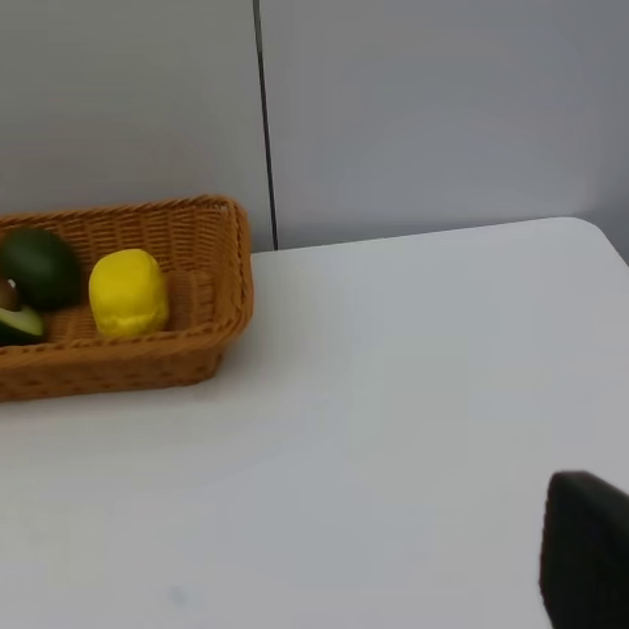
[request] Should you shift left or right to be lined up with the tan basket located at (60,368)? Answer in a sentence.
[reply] The side of the gripper that the tan basket is on is the left.
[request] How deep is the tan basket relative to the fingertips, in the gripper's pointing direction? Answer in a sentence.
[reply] The fingertips would draw level with the tan basket after a forward move of 39.5 cm.
